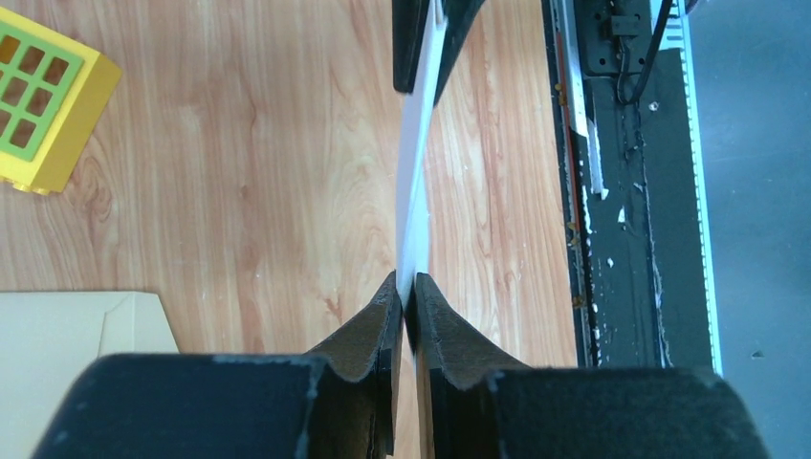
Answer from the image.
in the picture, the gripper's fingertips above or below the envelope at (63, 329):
above
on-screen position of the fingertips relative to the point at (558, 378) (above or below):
above
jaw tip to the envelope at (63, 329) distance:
28.0 cm
